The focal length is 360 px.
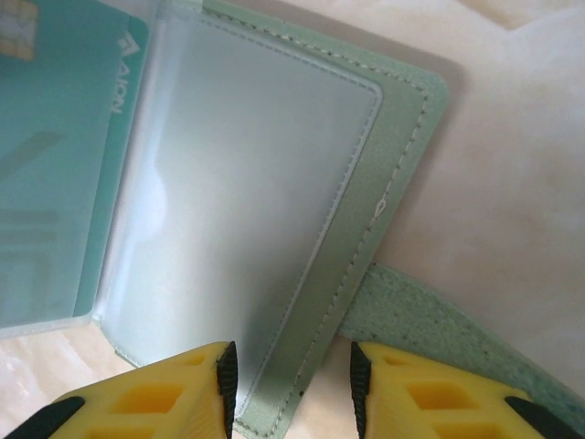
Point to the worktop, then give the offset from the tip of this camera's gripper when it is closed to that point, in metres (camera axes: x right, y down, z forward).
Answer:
[512,183], offset (0.045, -0.044, -0.020)

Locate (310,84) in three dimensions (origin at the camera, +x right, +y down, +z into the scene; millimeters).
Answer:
(4, -32, 83)

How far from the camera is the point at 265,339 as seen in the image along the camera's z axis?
0.101m

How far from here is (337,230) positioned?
0.290ft

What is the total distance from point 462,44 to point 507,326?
0.061 m

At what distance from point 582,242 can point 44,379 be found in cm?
18.4

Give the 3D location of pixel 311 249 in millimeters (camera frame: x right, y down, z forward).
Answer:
(5, 6, 90)

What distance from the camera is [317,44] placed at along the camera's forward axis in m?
0.081

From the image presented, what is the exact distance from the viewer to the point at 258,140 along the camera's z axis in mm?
87

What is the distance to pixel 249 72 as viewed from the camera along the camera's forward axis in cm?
8.3

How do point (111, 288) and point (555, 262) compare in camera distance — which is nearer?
point (555, 262)

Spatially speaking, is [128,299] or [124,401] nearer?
[124,401]

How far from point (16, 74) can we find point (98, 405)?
0.205 feet

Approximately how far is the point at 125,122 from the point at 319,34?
0.175 feet

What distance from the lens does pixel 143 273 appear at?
112mm

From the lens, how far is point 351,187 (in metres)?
0.085

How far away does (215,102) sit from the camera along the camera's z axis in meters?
0.087

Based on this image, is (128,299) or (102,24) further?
(128,299)
